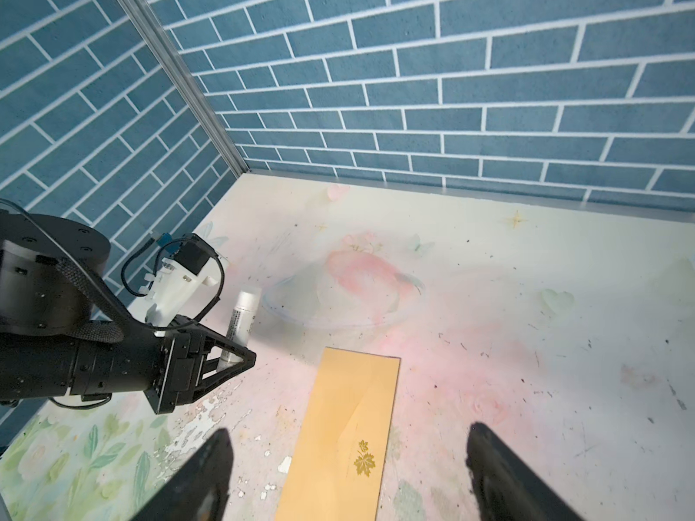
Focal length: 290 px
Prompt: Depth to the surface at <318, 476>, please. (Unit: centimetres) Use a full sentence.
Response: The surface at <318, 476> sits 32.8 centimetres from the camera.

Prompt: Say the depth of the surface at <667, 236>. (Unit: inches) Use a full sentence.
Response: The surface at <667, 236> appears at a camera distance of 14.8 inches.

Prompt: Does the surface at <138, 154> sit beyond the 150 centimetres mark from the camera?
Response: No

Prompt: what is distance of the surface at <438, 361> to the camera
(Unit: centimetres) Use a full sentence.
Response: The camera sees the surface at <438, 361> at a depth of 36.8 centimetres.

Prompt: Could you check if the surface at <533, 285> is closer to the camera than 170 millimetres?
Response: No

